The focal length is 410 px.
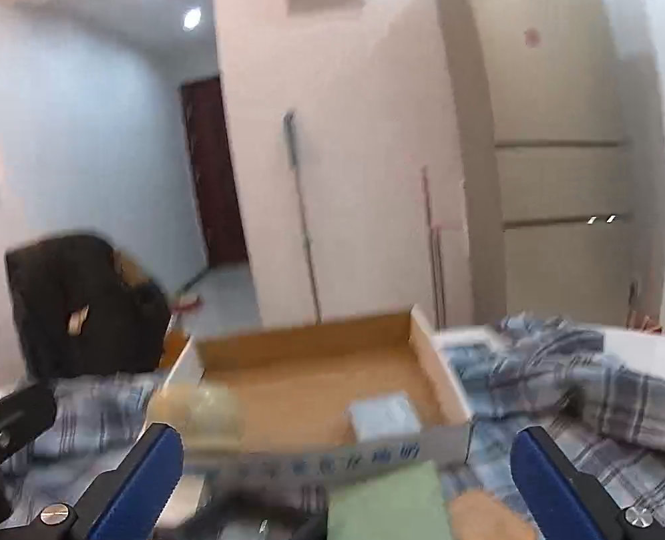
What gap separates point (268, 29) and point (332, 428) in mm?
1678

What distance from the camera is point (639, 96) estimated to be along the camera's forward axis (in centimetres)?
119.4

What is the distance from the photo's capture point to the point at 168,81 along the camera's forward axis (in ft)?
12.406

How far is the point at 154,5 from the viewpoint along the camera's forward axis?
2402 mm

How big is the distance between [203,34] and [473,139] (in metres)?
3.168

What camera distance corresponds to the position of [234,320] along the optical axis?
278.3 centimetres

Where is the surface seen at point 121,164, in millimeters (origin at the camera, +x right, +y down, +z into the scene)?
(-1643, -856, 2838)

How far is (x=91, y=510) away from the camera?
0.205ft

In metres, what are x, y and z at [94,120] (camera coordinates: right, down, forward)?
(-1.712, -1.122, 2.475)

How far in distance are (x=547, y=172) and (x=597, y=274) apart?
40.2 cm

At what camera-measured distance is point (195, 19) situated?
9.553 ft

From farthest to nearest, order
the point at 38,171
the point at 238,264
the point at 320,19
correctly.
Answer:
the point at 238,264, the point at 38,171, the point at 320,19

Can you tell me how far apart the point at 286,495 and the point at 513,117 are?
47.22 inches

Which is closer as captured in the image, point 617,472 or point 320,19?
point 617,472

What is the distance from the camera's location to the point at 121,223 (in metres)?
2.794

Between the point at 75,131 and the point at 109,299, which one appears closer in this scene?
the point at 109,299

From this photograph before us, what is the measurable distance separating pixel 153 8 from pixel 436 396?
11.050 ft

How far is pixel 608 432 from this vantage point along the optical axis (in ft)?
0.743

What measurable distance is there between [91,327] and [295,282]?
860 mm

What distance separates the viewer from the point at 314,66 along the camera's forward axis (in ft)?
5.048

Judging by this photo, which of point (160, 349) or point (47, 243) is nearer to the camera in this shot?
point (47, 243)

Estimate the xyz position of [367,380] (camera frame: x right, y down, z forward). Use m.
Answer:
(0.032, 0.101, 0.369)

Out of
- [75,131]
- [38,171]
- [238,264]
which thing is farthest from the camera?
[238,264]
